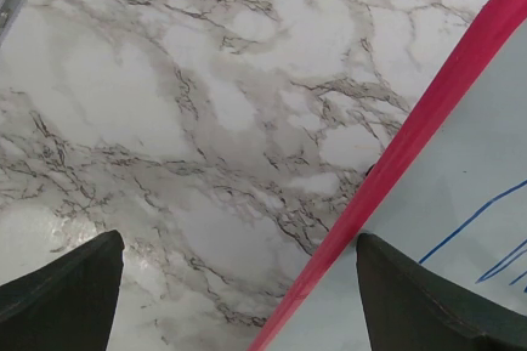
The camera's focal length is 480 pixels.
For the fingers to line up with the board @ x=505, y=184, the hand should shift 7.6 centimeters right.
